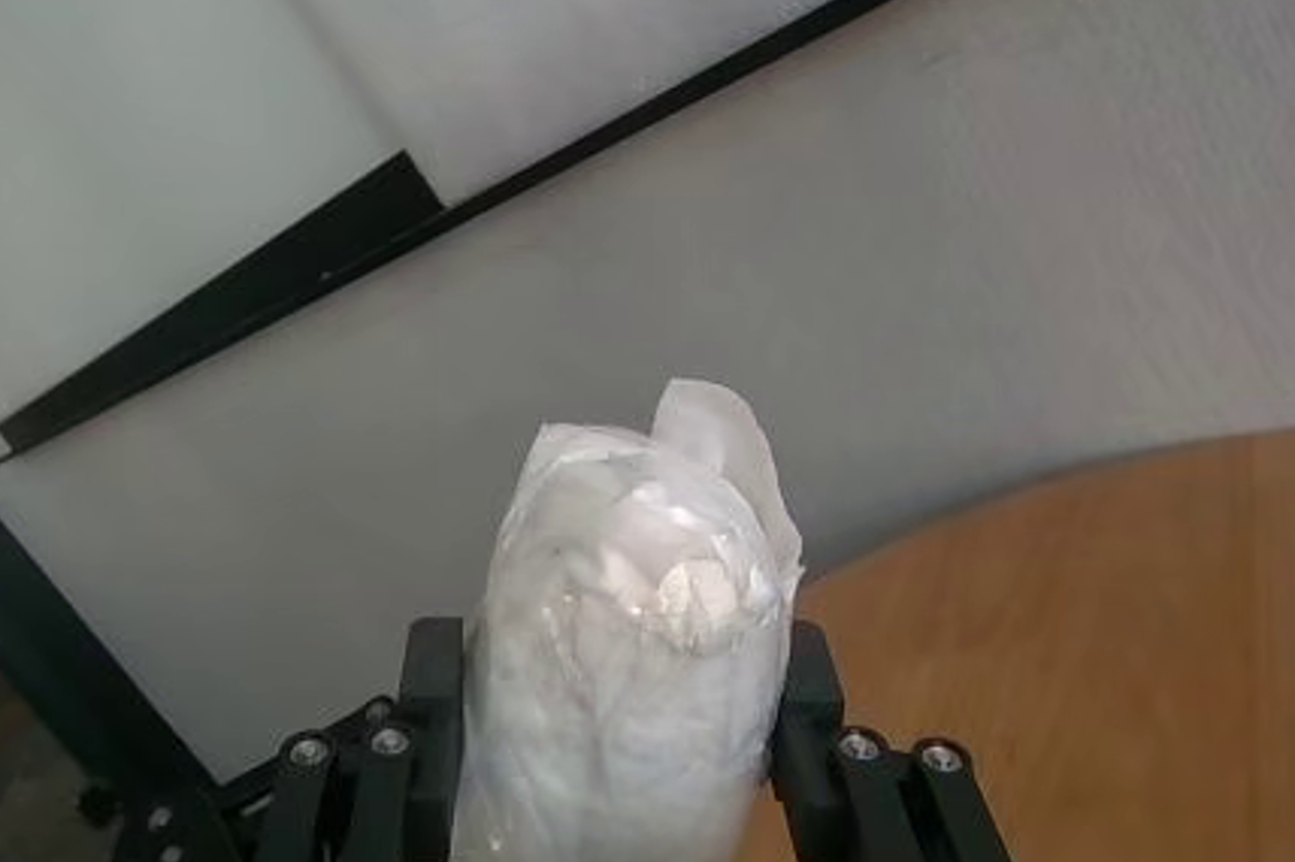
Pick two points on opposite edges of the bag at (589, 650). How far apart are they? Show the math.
Actual span ≈ 4.2 cm
Opposite edges: (474, 626), (779, 691)
Span in pixels = √((779 - 474)² + (691 - 626)²) = 312 px
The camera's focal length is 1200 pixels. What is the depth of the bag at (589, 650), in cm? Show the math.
Distance from the camera = focal length · actual span / span in pixels = 1200 · 4.2 / 312 = 16.2 cm
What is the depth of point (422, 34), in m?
0.655
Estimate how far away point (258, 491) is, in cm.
127.0
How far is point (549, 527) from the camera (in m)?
0.162
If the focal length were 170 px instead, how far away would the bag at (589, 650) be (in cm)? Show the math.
Distance from the camera = focal length · actual span / span in pixels = 170 · 4.2 / 312 = 2.3 cm
